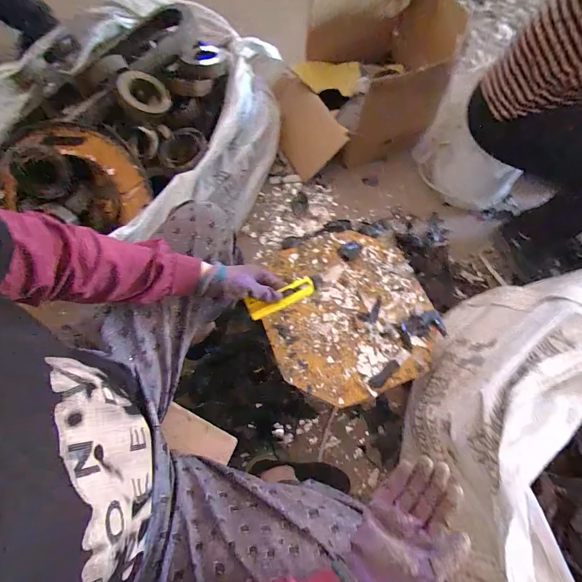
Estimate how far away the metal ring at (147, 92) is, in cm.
80.4
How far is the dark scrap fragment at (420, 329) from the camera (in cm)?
70.6
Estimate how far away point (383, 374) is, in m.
0.66
